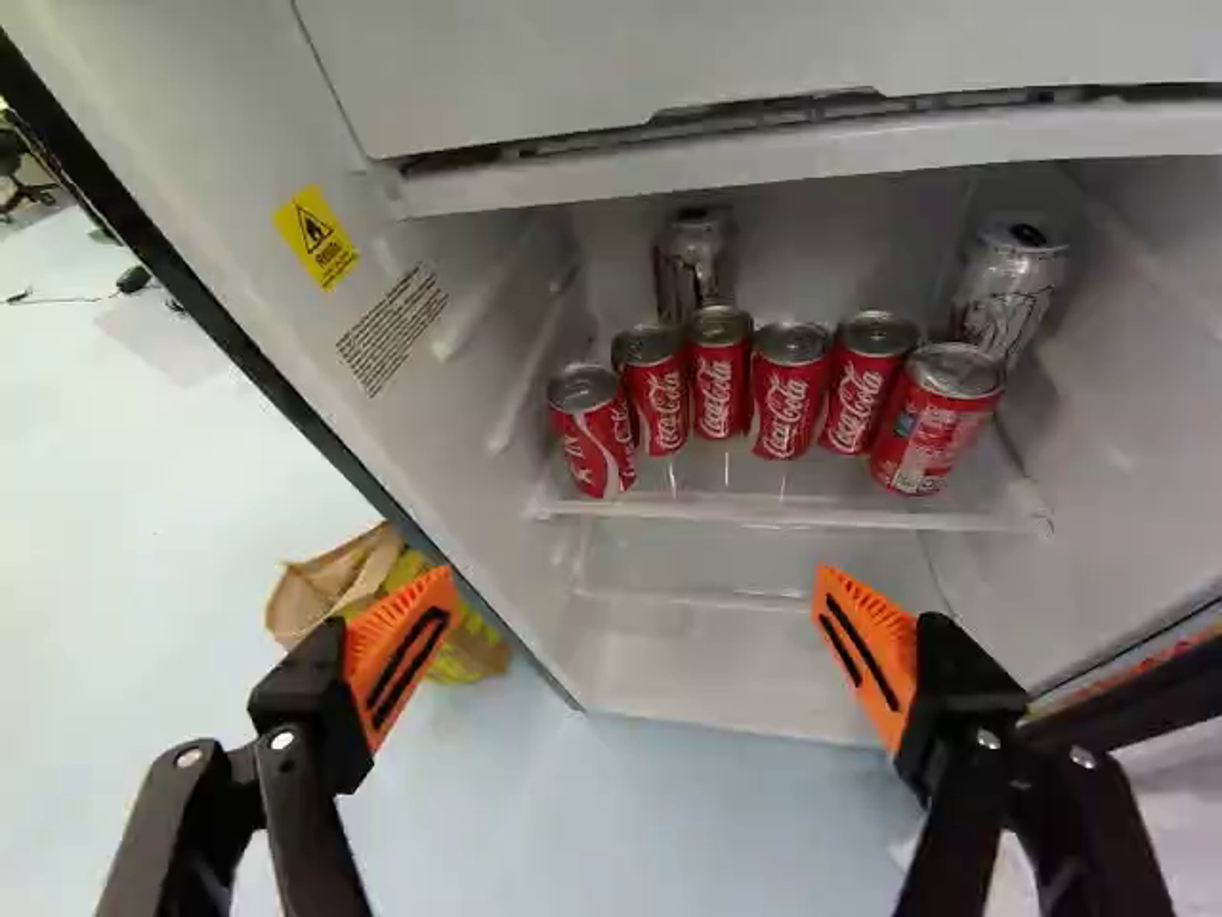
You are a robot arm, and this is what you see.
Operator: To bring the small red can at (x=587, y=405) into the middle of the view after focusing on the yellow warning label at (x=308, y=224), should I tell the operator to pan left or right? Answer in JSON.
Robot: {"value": "right"}
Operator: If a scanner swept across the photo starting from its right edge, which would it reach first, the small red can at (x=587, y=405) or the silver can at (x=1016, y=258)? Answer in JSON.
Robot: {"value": "the silver can"}
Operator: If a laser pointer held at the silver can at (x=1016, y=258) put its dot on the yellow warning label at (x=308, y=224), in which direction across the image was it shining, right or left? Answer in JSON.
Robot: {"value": "left"}
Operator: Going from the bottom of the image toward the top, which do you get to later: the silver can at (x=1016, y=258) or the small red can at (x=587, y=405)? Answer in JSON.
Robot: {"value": "the silver can"}
